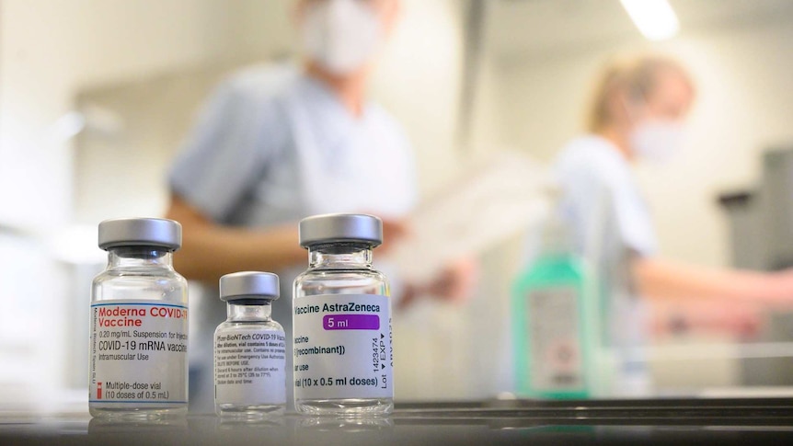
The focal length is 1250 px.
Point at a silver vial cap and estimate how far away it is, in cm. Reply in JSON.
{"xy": [140, 233], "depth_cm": 31.9}
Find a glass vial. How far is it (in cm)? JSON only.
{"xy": [138, 323], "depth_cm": 31.4}
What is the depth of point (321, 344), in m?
0.309
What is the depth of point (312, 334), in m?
0.310
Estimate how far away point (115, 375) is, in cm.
31.3
